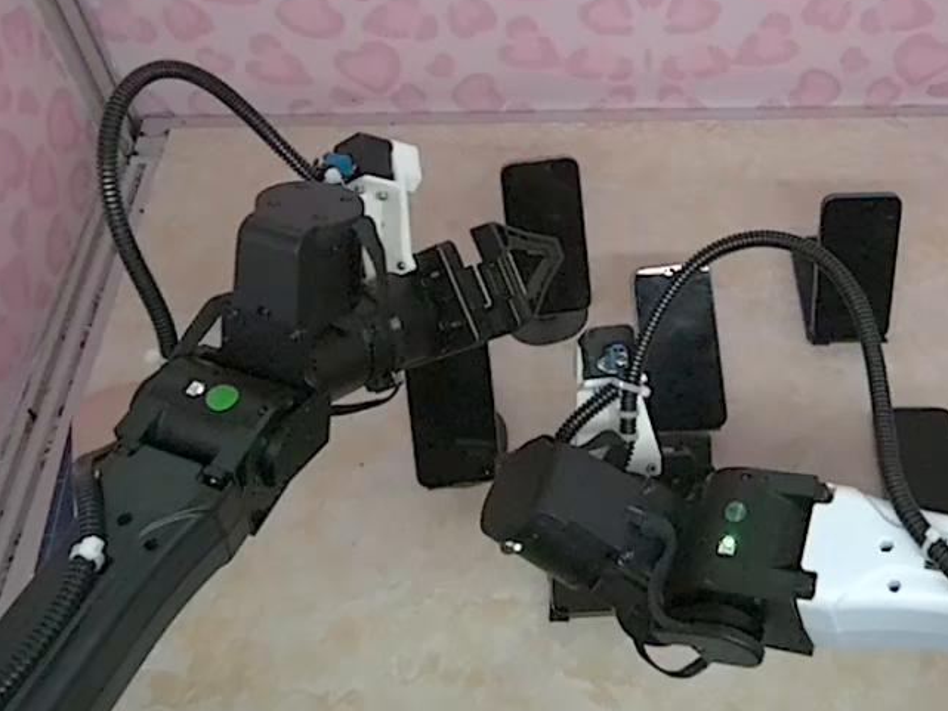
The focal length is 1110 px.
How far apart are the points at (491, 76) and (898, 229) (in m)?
0.480
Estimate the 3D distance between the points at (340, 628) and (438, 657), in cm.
8.2
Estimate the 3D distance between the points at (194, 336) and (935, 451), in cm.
65.3
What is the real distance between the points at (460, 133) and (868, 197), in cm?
47.2
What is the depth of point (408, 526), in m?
0.930
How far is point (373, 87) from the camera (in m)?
1.235
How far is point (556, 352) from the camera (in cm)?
103.9
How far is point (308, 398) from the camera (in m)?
0.560
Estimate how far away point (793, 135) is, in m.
1.221
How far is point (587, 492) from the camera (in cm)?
54.6
